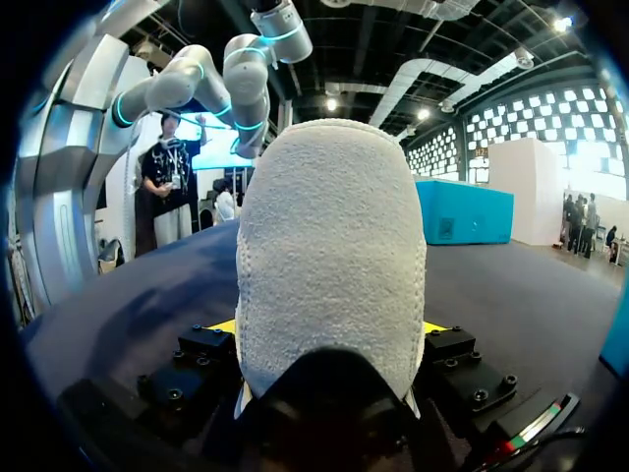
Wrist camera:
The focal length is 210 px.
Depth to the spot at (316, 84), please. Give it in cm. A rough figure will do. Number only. 464
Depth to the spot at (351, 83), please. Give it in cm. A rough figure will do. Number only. 439
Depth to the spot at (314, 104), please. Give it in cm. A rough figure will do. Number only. 549
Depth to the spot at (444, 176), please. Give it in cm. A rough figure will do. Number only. 578
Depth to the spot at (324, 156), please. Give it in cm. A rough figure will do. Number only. 7
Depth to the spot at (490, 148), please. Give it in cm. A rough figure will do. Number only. 385
